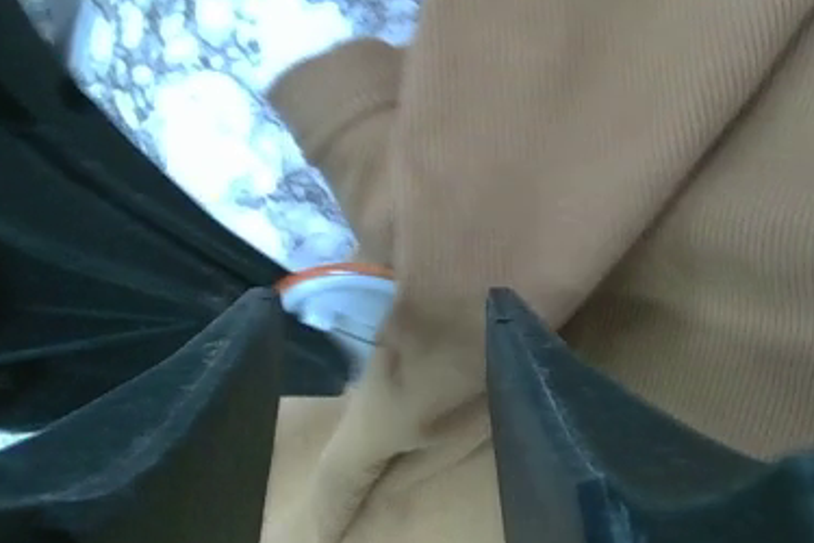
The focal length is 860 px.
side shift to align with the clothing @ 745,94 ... right 0.074 m
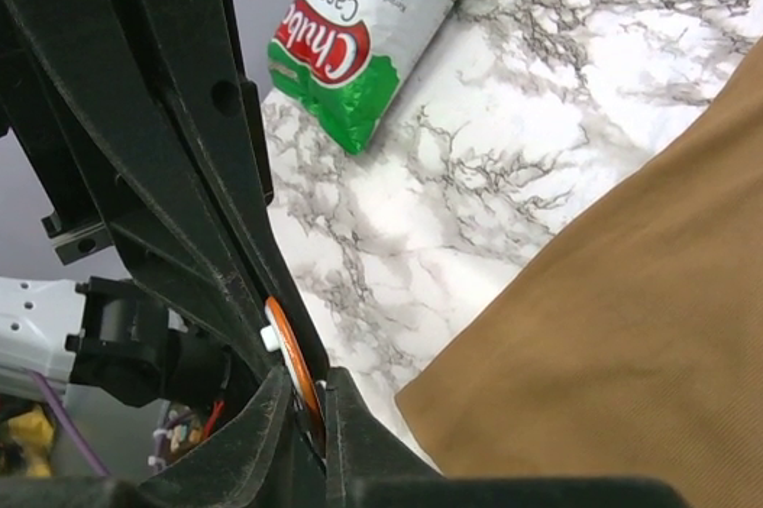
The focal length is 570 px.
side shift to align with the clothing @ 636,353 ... right 0.162 m
